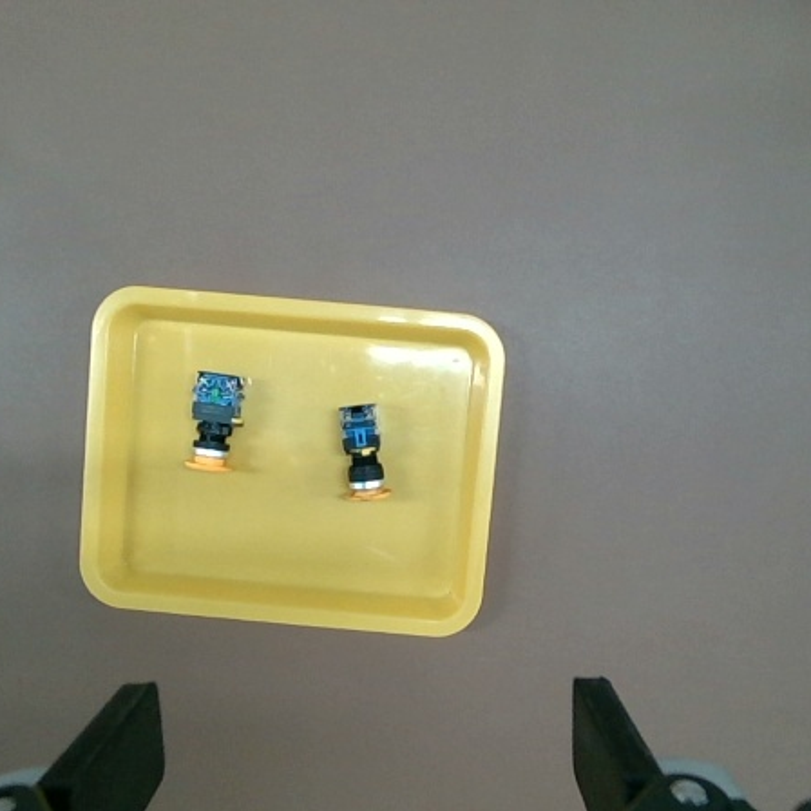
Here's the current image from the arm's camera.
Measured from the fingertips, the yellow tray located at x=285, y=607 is 43.3 cm away.
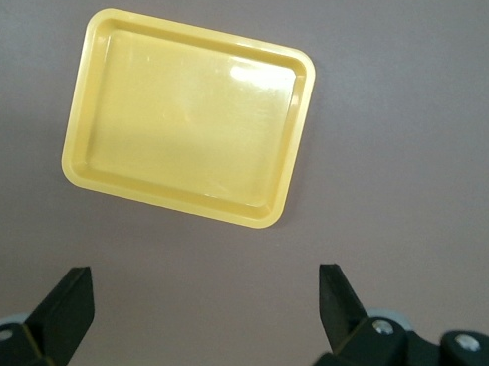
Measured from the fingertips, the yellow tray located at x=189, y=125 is 42.3 cm away.
